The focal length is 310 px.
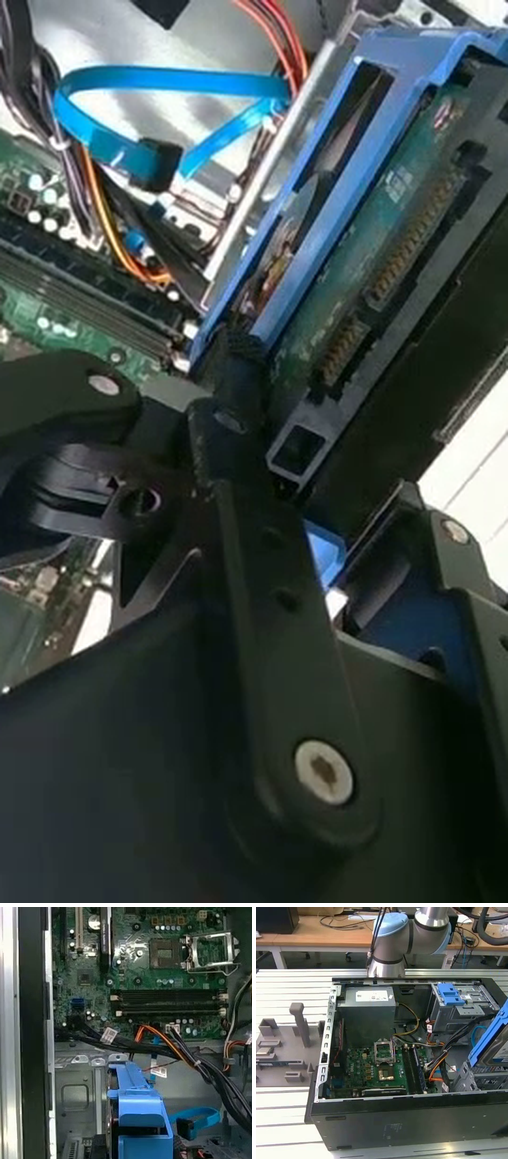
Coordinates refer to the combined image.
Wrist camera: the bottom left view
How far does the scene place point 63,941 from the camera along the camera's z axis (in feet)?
1.329

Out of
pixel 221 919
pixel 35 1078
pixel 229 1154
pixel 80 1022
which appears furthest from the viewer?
pixel 221 919

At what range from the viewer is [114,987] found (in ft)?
1.365

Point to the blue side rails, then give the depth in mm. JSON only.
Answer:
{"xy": [140, 1139], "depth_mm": 117}

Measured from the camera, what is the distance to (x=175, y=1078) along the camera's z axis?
444mm

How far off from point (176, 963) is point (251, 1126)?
0.741 ft

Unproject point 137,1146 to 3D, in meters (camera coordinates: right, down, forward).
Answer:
(0.004, 0.043, 0.117)

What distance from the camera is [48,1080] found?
0.255 meters

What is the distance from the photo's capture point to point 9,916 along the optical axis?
0.421 meters

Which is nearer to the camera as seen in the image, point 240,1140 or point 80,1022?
point 80,1022

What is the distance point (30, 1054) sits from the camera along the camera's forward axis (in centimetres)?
24.9

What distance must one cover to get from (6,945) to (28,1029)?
22.5 centimetres

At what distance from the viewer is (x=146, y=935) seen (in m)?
0.423

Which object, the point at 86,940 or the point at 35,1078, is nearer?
the point at 35,1078

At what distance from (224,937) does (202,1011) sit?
0.107 m

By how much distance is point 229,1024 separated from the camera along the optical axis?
43.3 cm

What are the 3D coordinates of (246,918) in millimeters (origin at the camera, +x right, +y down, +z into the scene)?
(152, -145, 390)

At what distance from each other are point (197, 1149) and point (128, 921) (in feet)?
1.064
